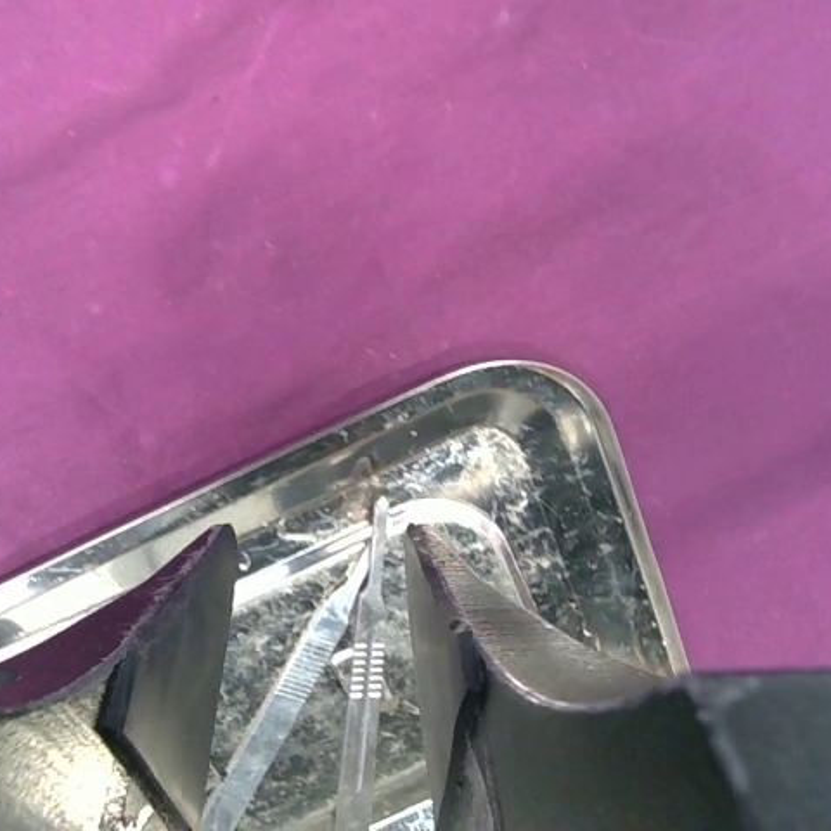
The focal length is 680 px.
required lateral move for the tray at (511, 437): right
fingers to the tray forward along the tool axis: 4.0 centimetres
